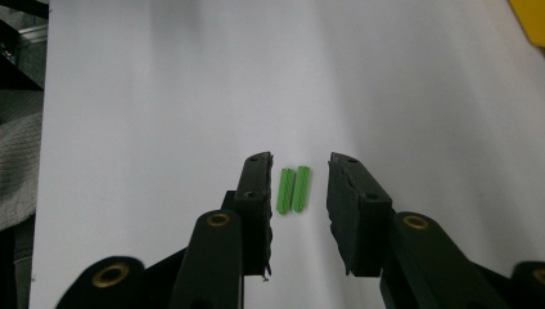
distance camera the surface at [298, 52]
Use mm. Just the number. 185
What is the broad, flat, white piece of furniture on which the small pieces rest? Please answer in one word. Table
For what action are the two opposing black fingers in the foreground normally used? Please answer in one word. Gripping
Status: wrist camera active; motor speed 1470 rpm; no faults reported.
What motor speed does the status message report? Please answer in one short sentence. The reported motor speed is 1470 rpm.
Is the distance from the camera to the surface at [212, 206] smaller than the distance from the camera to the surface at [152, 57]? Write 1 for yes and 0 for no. 1
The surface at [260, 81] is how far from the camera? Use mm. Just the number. 182
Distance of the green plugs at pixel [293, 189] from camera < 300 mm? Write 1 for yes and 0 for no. 1
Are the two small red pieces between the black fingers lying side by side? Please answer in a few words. Yes, but they are green.
